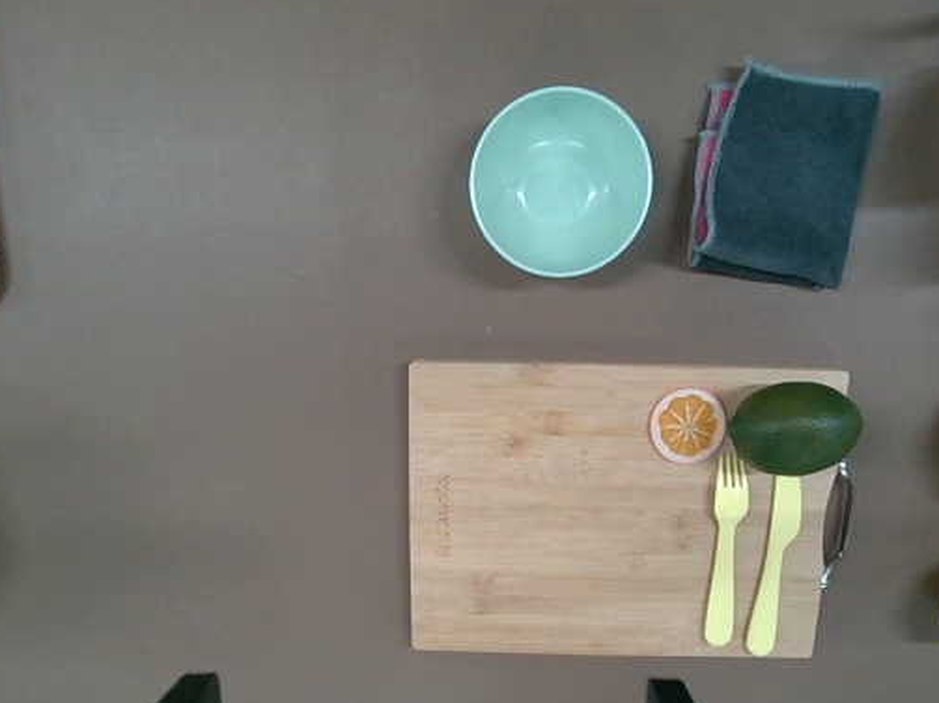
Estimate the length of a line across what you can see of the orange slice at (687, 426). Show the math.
Physical span ~ 5.7 cm
Endpoints: (687, 388), (687, 463)
Apparent span = 463 - 388 = 75 px
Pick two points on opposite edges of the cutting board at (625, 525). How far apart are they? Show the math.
Physical span ~ 23.6 cm
Endpoints: (623, 653), (628, 366)
Apparent span = sqrt((628 - 623)**2 + (653 - 366)**2) = 287 px
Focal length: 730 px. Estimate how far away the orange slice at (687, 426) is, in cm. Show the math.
Depth = focal length * physical span / apparent span = 730 * 5.7 / 75 = 55.5 cm
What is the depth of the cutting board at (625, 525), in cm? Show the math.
Depth = focal length * physical span / apparent span = 730 * 23.6 / 287 = 60.0 cm
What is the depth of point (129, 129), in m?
0.522
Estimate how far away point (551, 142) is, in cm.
49.9
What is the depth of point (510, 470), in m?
0.557
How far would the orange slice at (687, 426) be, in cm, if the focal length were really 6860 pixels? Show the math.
Depth = focal length * physical span / apparent span = 6860 * 5.7 / 75 = 521.4 cm
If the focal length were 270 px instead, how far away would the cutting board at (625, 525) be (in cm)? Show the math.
Depth = focal length * physical span / apparent span = 270 * 23.6 / 287 = 22.2 cm
